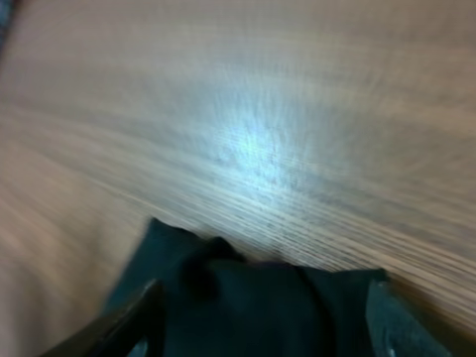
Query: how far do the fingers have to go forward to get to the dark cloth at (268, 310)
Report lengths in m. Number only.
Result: 0.037
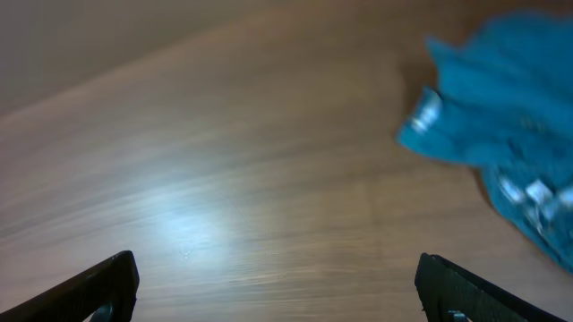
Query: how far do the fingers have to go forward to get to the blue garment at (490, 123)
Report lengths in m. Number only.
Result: 0.215
